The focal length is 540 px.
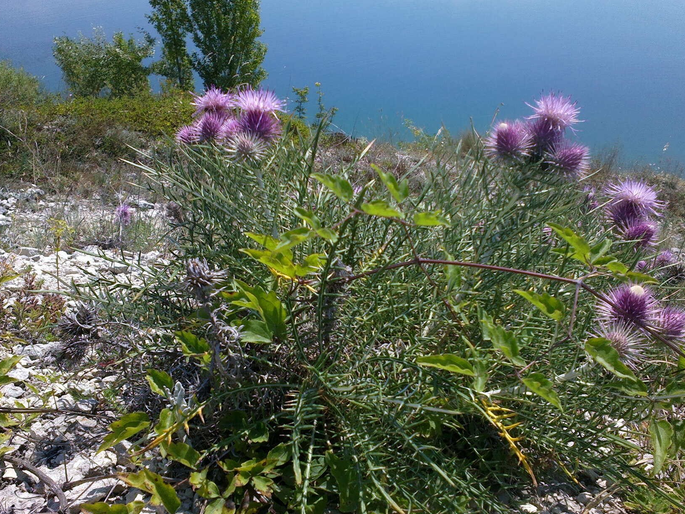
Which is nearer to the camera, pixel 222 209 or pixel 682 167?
pixel 222 209

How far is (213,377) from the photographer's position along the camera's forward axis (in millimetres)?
1503

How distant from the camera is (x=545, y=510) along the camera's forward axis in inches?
65.2

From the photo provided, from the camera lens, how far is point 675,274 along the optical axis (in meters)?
2.81

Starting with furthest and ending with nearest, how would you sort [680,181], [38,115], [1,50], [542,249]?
[1,50]
[680,181]
[38,115]
[542,249]

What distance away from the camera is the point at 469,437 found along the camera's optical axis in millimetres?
1448

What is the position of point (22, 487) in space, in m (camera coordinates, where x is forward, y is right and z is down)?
(1.57, -0.92, 0.66)

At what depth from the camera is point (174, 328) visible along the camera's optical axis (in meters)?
1.70

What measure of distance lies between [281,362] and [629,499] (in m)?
1.11

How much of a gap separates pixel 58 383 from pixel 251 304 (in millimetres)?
1150

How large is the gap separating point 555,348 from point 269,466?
31.3 inches

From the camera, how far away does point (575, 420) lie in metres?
1.40

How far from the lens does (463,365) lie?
1113mm

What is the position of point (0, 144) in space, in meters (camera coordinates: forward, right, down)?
(6.42, -4.08, -1.34)

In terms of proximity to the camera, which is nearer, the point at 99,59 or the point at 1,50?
the point at 99,59

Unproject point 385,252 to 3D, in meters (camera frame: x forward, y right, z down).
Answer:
(1.60, 0.13, -0.01)

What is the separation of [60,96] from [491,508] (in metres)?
10.4

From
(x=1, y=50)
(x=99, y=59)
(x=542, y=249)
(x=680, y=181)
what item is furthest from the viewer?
(x=1, y=50)

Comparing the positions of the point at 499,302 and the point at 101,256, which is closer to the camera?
the point at 499,302

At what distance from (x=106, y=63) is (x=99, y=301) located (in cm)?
1456

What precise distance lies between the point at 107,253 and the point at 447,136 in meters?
2.19

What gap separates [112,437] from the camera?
4.32 ft

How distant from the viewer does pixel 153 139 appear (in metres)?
6.79
